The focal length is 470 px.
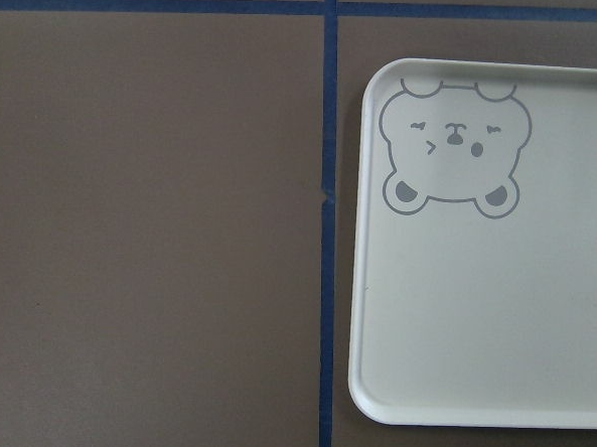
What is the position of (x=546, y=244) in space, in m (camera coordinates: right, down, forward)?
(0.187, 0.016, 0.355)

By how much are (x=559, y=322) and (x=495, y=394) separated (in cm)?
7.3

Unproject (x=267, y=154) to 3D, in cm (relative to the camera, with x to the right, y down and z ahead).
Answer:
(-2.3, -5.1, 34.7)

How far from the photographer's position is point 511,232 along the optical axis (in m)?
0.353

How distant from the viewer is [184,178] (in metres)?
0.346

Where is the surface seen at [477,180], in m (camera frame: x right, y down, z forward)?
(0.133, -0.032, 0.351)

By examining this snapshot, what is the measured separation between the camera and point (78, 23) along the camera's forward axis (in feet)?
1.110

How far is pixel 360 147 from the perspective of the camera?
1.131ft

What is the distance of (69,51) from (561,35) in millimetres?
361

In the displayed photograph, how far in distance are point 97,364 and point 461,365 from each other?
276 mm

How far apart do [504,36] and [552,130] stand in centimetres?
7.8

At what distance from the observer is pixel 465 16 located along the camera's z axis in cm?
34.7

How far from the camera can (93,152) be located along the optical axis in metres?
0.343

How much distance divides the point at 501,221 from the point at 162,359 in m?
0.276

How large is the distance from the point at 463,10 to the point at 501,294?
0.213m

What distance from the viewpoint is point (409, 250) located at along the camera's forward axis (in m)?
0.351

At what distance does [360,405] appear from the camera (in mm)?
346

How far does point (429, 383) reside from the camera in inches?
13.96
